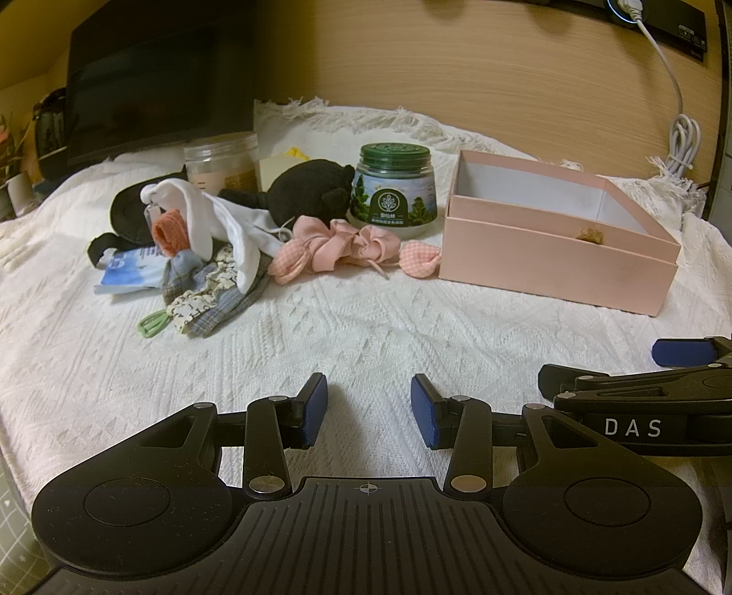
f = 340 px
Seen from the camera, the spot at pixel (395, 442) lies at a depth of 14.2 cm.
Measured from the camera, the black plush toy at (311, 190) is 28.2 cm away.
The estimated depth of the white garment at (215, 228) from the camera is 23.1 cm.
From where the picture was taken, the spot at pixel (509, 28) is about 32.6 cm away.
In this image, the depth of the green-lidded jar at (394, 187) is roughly 28.6 cm.
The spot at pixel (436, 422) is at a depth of 10.4 cm.
